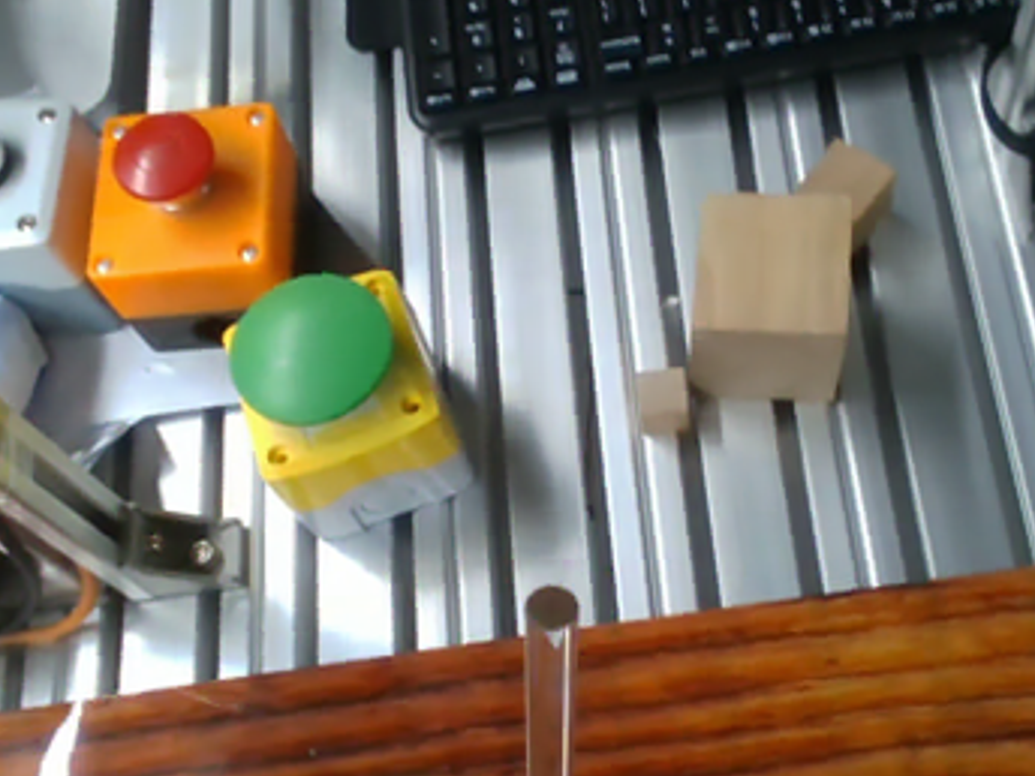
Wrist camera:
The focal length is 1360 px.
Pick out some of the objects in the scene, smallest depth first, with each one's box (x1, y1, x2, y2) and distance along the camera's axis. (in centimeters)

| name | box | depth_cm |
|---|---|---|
| yellow green push button | [229, 274, 394, 427] | 47.2 |
| wooden block | [689, 196, 851, 403] | 49.2 |
| wooden block | [632, 367, 692, 436] | 53.0 |
| orange red push button | [87, 105, 298, 319] | 53.4 |
| wooden block | [797, 141, 897, 247] | 54.7 |
| white paper | [24, 328, 238, 463] | 58.0 |

